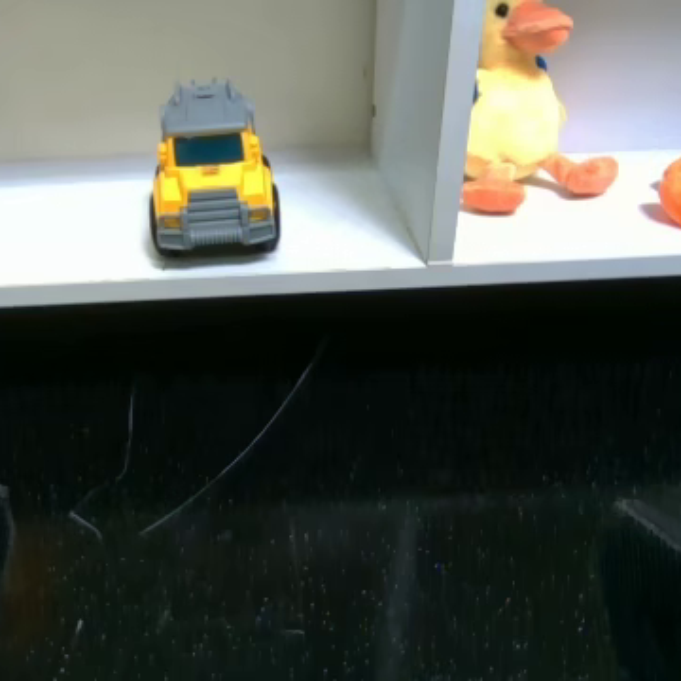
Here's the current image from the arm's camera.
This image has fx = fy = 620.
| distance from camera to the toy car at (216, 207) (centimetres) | 27 |
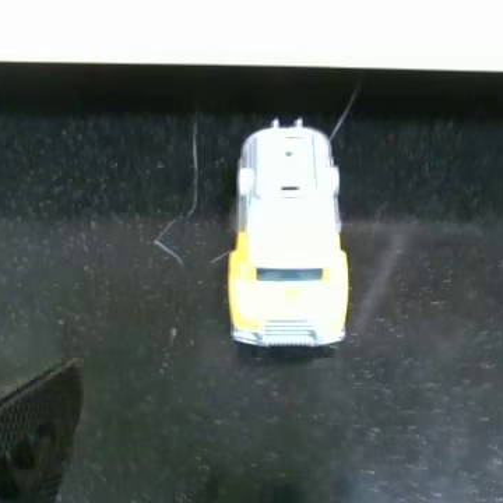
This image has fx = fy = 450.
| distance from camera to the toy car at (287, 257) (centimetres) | 20 |
